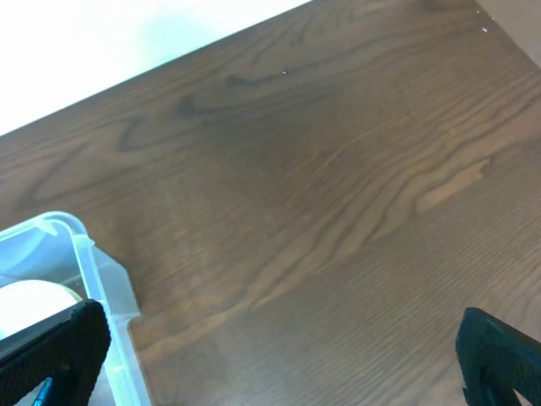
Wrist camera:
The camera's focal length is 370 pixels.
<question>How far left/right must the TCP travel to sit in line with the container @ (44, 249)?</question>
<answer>21.0 cm to the left</answer>
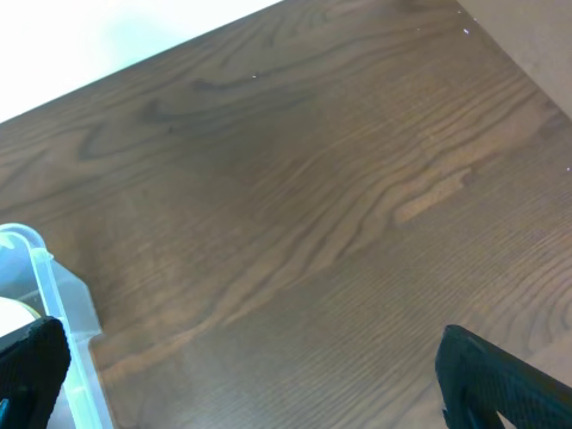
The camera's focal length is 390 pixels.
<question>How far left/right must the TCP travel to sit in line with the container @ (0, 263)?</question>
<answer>21.0 cm to the left</answer>
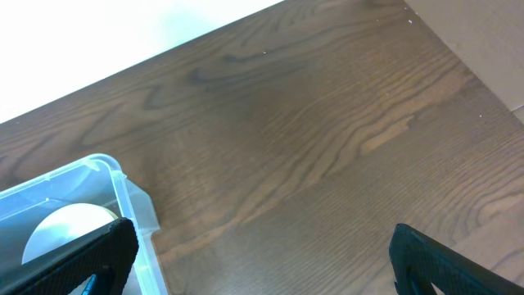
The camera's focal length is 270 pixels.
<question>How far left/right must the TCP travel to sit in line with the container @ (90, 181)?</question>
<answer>21.0 cm to the left</answer>
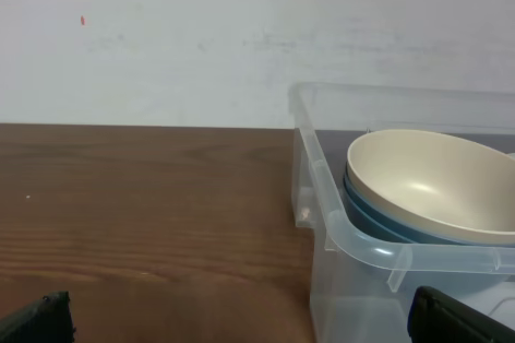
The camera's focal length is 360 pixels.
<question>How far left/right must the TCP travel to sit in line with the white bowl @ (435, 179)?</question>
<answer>21.2 cm to the right</answer>
